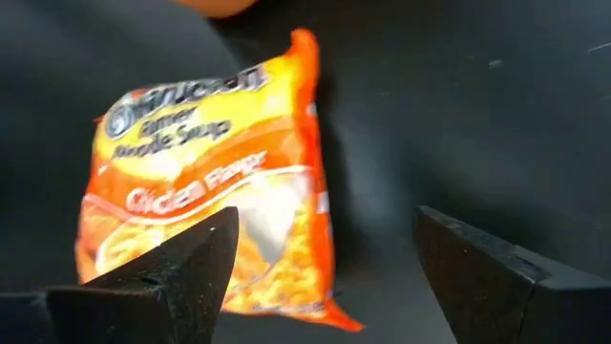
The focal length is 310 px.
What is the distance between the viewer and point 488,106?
0.131m

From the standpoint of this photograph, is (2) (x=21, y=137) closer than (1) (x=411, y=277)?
No

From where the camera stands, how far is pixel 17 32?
0.244m

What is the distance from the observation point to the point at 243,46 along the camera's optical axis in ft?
0.568

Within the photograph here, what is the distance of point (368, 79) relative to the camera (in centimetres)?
14.9

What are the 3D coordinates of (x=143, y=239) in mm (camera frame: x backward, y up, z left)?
(-137, -31, 71)

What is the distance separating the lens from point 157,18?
0.195 m

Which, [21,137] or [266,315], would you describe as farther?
[21,137]

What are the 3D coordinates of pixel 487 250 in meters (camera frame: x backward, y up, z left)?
(-0.072, -0.019, -0.043)

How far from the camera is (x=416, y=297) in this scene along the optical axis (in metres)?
0.138

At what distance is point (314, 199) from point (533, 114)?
3.76 inches

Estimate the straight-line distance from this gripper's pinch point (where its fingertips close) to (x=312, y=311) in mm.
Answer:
39

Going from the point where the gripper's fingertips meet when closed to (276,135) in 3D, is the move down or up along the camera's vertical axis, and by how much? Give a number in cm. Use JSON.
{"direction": "up", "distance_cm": 3.2}

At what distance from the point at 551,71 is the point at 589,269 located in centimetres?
7.9

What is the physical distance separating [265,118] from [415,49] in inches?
3.02

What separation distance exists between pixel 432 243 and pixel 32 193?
10.99 inches

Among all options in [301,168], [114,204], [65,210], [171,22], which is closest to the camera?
[301,168]

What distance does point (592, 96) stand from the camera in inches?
4.68

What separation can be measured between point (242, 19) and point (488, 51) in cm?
12.6

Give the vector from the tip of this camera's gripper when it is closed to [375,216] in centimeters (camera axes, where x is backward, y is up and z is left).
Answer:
(-3.6, -0.3, -2.3)

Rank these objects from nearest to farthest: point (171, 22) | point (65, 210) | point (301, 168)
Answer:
point (301, 168) → point (171, 22) → point (65, 210)

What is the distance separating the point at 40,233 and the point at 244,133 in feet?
0.675

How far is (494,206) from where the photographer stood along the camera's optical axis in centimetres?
12.9

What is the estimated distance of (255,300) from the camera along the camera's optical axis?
0.125 meters

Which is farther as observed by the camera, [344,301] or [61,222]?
[61,222]

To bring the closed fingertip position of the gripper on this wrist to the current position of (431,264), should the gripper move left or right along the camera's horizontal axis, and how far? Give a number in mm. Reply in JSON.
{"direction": "right", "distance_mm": 29}

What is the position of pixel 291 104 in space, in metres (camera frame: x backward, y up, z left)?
(-0.125, 0.026, 0.005)
